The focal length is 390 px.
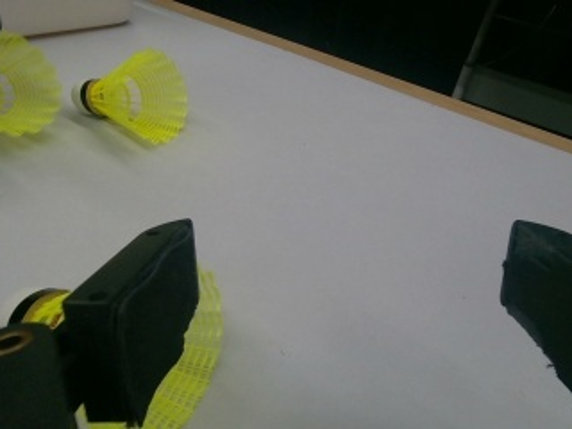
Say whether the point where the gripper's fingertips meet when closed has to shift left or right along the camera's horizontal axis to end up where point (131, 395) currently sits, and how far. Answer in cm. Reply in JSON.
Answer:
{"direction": "left", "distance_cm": 4.4}

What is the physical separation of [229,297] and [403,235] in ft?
0.387

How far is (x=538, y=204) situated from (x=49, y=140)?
0.365m

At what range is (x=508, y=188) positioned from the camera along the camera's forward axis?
0.301 m

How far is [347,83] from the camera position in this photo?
435 mm

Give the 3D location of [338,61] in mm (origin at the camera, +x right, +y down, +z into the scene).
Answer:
(73, -211, 531)

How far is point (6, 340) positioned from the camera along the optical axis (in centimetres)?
6.4

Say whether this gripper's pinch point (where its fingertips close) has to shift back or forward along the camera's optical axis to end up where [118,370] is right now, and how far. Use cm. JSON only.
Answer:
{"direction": "back", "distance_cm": 4.6}

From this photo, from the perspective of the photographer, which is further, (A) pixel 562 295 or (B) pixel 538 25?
(B) pixel 538 25

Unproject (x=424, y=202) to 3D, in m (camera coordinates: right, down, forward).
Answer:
(0.100, -0.008, 0.275)

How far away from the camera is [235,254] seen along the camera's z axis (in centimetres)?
21.8

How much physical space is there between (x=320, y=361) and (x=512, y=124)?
1.339 feet

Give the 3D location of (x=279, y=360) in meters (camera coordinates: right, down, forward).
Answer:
(-0.003, 0.065, 0.173)

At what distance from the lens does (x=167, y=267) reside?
0.266 ft

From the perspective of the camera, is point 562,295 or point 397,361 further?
point 397,361

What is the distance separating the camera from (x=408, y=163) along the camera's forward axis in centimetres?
31.4

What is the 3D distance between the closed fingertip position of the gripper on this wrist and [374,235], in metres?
0.137

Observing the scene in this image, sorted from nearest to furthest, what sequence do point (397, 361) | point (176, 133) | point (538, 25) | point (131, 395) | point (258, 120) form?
point (131, 395) → point (397, 361) → point (176, 133) → point (258, 120) → point (538, 25)

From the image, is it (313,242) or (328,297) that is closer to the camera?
(328,297)

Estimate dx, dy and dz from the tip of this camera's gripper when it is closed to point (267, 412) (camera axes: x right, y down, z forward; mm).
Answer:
(-25, 72, 44)

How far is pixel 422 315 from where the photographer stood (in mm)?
199

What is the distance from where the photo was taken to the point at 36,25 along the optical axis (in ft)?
1.356

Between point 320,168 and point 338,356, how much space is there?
15.3 centimetres

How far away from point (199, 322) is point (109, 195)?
0.385ft

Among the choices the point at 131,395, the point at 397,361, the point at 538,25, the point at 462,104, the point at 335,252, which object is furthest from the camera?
the point at 538,25

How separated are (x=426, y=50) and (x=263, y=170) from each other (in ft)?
4.847

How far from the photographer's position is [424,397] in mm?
166
